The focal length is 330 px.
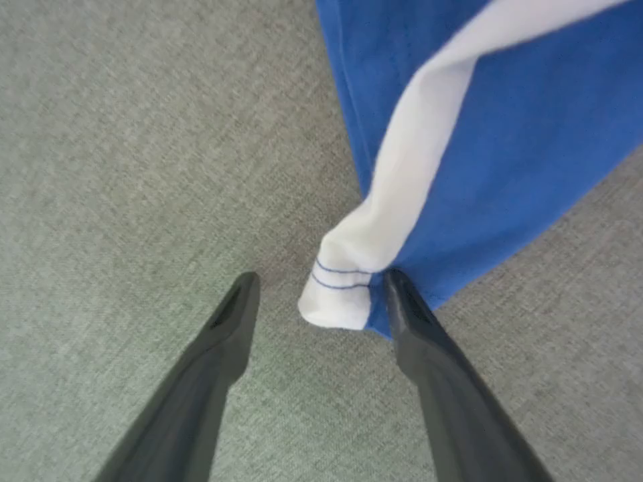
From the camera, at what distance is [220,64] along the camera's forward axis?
110mm

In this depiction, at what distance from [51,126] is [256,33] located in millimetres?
88

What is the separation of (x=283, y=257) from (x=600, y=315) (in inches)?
4.05

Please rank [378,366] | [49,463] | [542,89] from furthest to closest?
[49,463]
[378,366]
[542,89]

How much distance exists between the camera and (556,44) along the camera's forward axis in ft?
0.26

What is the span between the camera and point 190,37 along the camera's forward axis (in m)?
0.11

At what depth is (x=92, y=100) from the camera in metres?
0.12

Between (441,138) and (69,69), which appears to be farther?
(69,69)

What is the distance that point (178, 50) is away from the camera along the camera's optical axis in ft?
0.37

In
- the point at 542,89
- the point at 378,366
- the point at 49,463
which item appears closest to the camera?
the point at 542,89

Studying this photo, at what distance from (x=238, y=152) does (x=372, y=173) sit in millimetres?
47

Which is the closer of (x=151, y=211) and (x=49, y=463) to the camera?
(x=151, y=211)

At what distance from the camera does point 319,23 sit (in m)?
0.10

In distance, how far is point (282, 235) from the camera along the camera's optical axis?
0.362ft

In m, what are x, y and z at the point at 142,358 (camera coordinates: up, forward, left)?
(-0.044, 0.125, 0.066)

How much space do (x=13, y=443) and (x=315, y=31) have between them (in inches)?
8.21

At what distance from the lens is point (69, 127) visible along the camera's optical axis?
0.12 meters

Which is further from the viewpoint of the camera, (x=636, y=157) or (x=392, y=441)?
(x=392, y=441)

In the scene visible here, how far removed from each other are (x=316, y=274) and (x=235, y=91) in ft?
0.22

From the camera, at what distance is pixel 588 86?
0.08 m

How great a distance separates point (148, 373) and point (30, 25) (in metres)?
0.14

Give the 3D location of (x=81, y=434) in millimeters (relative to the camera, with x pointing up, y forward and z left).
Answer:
(-78, 134, 97)

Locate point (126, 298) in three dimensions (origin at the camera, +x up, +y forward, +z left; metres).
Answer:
(-0.021, 0.124, 0.072)
